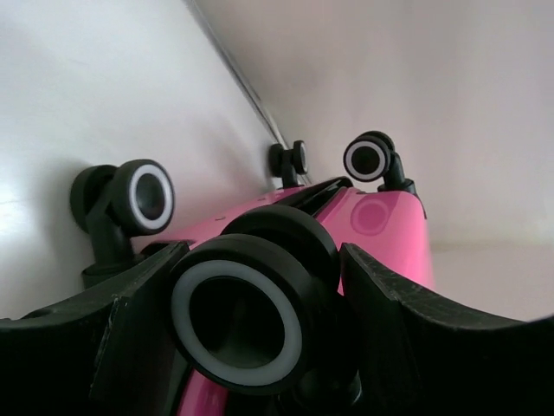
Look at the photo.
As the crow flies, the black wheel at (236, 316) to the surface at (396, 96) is 473 millimetres.
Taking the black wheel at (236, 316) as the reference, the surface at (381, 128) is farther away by 455 millimetres.
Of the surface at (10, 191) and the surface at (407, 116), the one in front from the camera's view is the surface at (10, 191).
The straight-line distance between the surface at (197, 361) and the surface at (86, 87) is 236 millimetres.
